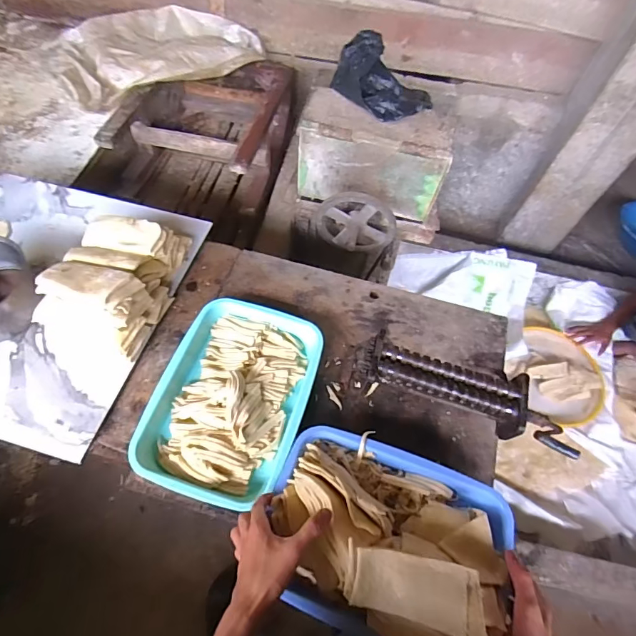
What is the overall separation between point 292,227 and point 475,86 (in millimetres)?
1011

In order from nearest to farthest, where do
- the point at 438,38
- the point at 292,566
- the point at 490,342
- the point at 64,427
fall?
the point at 292,566 < the point at 64,427 < the point at 490,342 < the point at 438,38

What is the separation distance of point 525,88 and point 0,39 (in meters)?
1.95

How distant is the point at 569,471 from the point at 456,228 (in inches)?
47.35

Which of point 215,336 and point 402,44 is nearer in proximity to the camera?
point 215,336

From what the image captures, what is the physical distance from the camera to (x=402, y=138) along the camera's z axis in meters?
0.96

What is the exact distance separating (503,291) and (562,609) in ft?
3.56

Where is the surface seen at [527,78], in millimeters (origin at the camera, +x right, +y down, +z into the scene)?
(774, -887, 1577)

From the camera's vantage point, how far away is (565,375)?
61.17 inches

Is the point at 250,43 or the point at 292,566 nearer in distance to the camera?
the point at 292,566

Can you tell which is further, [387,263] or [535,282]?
[535,282]

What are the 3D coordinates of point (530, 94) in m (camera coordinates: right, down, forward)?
(0.804, -0.845, 1.611)

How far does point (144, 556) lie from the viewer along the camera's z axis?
131.7 centimetres

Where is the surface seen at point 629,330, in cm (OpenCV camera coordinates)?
(113.7, 4.7, 155.4)

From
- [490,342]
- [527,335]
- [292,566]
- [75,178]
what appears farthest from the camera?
[527,335]

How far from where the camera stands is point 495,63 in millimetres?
1561

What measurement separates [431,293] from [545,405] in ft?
1.92

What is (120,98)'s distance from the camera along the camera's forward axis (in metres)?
1.33

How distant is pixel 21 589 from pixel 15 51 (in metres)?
1.78

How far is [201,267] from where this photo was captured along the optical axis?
32.87 inches

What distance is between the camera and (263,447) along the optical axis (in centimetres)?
64.4

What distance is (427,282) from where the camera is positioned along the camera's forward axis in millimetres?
1746

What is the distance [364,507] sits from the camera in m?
0.54
